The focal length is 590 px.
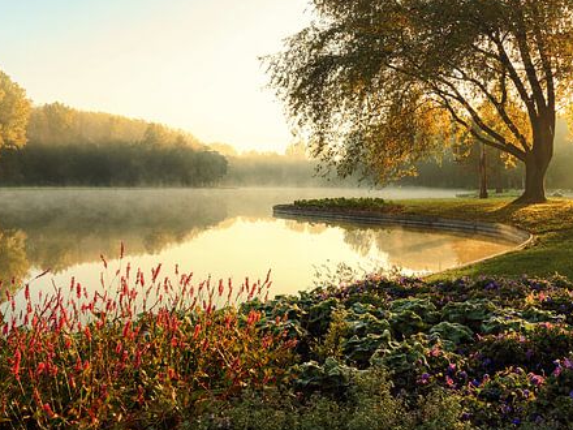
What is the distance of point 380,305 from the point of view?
7478 millimetres

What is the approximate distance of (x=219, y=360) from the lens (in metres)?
5.22

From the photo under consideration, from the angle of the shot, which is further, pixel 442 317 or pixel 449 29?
pixel 449 29

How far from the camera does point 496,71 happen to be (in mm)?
26510

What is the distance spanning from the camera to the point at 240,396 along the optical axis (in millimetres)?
4727

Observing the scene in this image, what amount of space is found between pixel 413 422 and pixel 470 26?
2283cm

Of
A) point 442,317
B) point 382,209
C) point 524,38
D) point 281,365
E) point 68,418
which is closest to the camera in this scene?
point 68,418

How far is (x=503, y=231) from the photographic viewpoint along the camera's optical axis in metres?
21.5

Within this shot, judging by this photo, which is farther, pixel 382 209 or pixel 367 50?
pixel 382 209

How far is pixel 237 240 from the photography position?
820 inches

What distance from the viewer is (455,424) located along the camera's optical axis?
3.90 m

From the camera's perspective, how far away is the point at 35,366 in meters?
4.48

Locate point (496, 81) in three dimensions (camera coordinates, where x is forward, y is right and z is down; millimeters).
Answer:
(29201, 10998, -6990)

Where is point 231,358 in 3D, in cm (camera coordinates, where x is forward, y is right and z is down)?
(513, -45, 122)

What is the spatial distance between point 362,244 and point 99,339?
15016 mm

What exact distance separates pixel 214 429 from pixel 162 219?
2726 centimetres

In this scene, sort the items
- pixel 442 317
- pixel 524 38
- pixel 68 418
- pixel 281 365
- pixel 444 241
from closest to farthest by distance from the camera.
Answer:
1. pixel 68 418
2. pixel 281 365
3. pixel 442 317
4. pixel 444 241
5. pixel 524 38

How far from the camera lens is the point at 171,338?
5.08 metres

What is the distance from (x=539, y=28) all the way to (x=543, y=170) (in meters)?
8.05

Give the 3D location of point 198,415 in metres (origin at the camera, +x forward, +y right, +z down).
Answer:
(4.26, -0.59, 1.39)

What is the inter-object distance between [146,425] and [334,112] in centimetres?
2404

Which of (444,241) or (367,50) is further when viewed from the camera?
(367,50)

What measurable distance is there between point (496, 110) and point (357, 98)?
31.0 feet
